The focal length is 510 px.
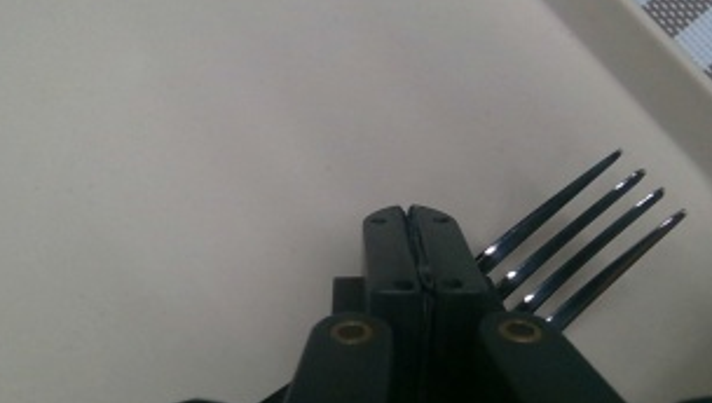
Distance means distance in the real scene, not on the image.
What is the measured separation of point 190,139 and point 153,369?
0.172 ft

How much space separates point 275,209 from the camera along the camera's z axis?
118 millimetres

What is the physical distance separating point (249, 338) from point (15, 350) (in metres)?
0.05

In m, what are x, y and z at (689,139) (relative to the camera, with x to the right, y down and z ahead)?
(0.079, -0.015, 0.118)

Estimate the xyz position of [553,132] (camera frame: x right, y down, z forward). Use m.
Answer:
(0.048, -0.017, 0.124)

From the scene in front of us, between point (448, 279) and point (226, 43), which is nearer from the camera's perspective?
point (448, 279)

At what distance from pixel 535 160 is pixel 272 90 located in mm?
66

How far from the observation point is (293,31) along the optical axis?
0.13 m

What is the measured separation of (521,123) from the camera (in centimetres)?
12.4

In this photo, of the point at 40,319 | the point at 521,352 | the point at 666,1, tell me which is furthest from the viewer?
the point at 666,1

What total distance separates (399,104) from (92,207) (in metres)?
0.08

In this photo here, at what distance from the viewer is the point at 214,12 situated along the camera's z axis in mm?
130

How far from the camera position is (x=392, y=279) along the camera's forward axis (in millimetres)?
77

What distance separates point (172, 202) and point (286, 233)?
0.090 ft

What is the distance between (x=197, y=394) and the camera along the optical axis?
107mm

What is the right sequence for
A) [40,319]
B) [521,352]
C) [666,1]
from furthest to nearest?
[666,1] → [40,319] → [521,352]

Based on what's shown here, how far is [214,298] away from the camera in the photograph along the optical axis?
0.11 meters

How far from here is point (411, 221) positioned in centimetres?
9.9

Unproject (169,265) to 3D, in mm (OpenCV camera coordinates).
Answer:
(-42, 14, 114)

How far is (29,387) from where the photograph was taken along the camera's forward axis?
10.7cm

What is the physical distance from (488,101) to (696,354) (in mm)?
74

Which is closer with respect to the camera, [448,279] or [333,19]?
[448,279]

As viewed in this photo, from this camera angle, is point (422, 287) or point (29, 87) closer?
point (422, 287)
